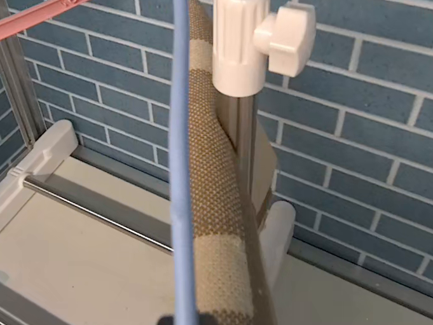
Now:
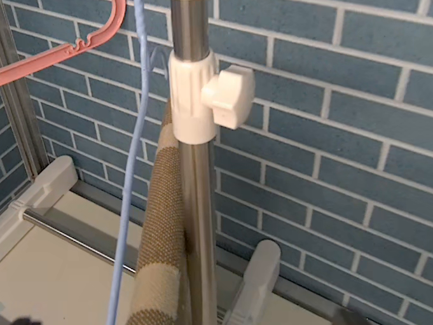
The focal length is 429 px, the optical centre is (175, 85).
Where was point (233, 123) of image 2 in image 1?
[293, 69]
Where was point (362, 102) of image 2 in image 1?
[397, 52]
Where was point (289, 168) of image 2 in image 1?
[309, 126]
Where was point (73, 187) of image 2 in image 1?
[74, 153]
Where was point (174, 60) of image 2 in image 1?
out of view
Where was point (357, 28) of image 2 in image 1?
out of view
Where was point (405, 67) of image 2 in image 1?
out of view
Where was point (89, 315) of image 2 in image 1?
[99, 282]
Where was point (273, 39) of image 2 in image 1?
out of view
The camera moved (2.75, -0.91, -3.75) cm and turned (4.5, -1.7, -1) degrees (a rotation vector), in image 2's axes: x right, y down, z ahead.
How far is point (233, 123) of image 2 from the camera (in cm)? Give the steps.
In image 1: (293, 69)
Lens distortion: small
Corrected for the turn = (293, 69) rotated by (-4.5, 1.7, 1) degrees = (307, 105)
Shift in x = 307 - 233 = 74 px
Pixels from centre = 307 - 175 = 132 px
Depth = (focal length × move right - pixels from centre × move ahead) / shift = (429 × 2.75 - 132 × (-3.75)) / 74 = (1179.75 - (-495)) / 74 = 1674.75 / 74 = 22.6 cm
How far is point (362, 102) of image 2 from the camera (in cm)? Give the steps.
In image 1: (397, 52)
Lens distortion: small
Corrected for the turn = (397, 52) rotated by (-4.5, 1.7, 1) degrees = (413, 90)
Shift in x = 413 - 362 = 51 px
Pixels from centre = 413 - 175 = 238 px
Depth = (focal length × move right - pixels from centre × move ahead) / shift = (429 × 2.75 - 238 × (-3.75)) / 51 = (1179.75 - (-892.5)) / 51 = 2072.25 / 51 = 40.6 cm
